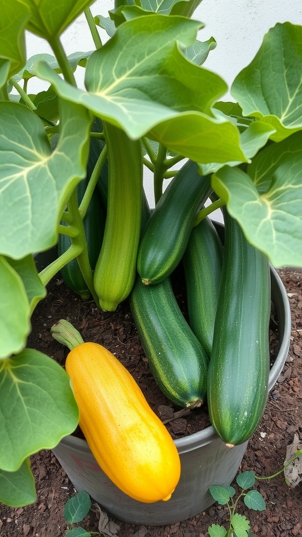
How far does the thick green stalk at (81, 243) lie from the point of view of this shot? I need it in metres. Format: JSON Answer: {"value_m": 0.707}
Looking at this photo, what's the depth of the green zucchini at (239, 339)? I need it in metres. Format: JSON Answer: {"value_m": 0.678}
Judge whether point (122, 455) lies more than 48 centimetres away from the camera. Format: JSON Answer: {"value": true}
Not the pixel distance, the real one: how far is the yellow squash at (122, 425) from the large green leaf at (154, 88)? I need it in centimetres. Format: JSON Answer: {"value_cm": 36.8}
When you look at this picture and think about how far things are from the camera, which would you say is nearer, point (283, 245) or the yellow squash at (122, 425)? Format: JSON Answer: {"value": "point (283, 245)"}
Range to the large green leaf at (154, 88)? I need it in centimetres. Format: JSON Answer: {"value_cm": 55.7}
